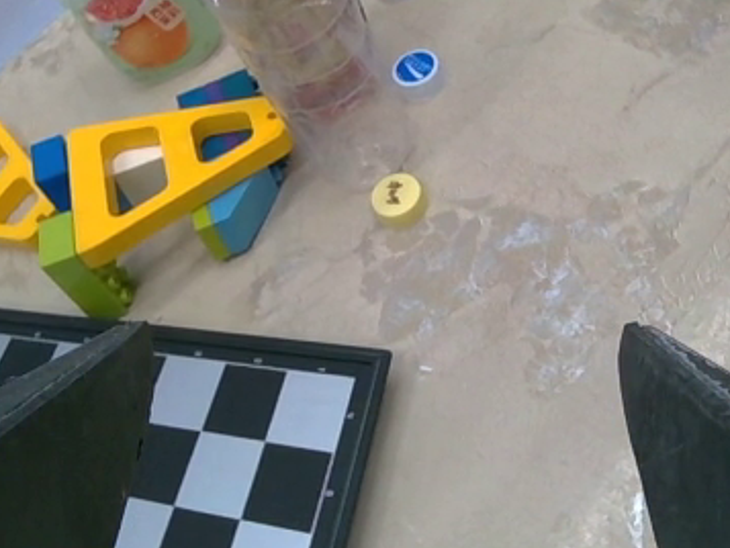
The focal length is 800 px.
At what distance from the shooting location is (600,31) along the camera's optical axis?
1.506ft

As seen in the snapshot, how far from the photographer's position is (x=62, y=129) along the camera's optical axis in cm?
58.3

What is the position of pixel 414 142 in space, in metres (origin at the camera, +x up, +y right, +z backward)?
(0.078, 0.029, -0.466)

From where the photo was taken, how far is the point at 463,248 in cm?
41.9

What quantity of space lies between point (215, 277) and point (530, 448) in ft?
0.68

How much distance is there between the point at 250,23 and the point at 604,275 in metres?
0.20

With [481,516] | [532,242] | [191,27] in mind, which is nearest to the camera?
[481,516]

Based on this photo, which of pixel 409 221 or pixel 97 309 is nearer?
pixel 409 221

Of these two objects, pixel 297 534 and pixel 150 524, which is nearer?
pixel 297 534

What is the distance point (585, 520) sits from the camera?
0.34 meters

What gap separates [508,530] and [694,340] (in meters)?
0.12

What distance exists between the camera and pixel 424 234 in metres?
0.43

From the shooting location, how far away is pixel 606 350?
367 millimetres

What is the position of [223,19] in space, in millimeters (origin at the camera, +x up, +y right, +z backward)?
(112, -62, -349)

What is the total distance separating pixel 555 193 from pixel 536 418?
0.402 feet

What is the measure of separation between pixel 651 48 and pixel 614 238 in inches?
5.08

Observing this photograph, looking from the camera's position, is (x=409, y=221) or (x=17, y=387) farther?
(x=409, y=221)

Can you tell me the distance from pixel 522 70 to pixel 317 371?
217mm

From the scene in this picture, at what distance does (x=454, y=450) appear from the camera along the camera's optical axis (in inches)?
14.52

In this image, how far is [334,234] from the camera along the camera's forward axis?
453 mm

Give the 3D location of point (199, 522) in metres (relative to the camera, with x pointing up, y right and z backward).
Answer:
(-0.111, -0.073, -0.373)

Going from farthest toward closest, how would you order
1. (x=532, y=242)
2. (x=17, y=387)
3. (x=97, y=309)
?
(x=97, y=309)
(x=532, y=242)
(x=17, y=387)

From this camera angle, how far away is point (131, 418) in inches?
5.55
